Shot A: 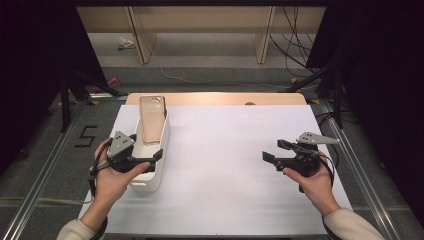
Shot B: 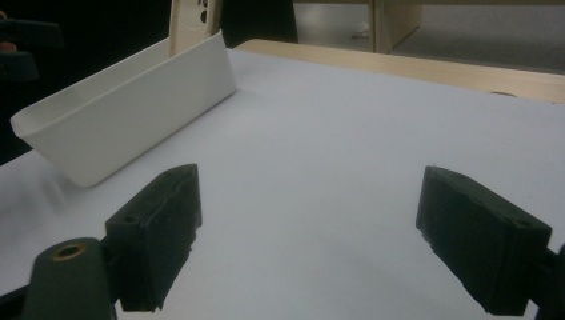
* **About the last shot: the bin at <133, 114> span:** 10.1 inches
